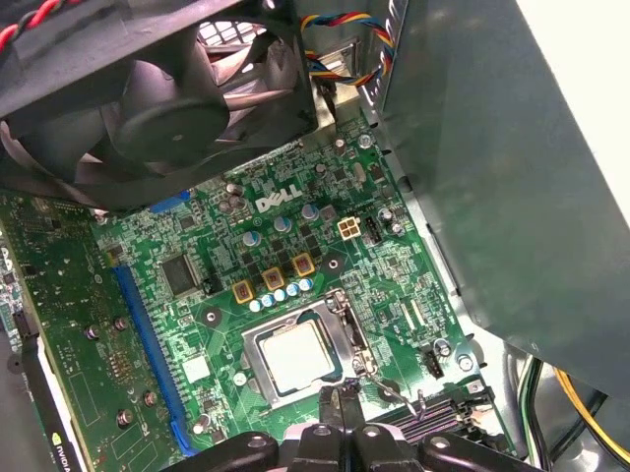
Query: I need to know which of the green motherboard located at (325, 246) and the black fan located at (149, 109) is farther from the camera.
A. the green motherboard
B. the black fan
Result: A
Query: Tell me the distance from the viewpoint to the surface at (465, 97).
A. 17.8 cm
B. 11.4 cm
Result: B
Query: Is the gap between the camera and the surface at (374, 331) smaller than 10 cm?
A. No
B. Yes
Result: A
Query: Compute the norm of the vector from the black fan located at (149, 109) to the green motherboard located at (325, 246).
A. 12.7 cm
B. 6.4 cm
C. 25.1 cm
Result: A
